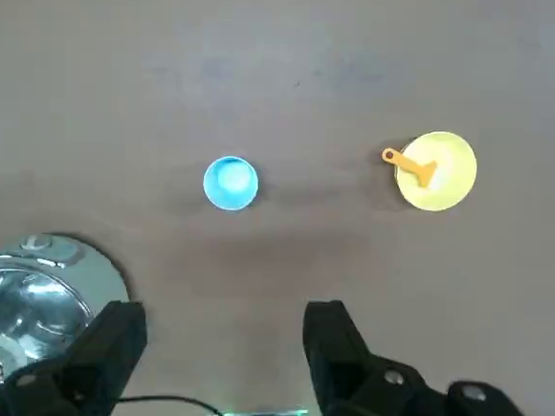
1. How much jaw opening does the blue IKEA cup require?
3.2 inches
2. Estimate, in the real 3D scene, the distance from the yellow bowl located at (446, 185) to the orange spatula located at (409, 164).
3.4 inches
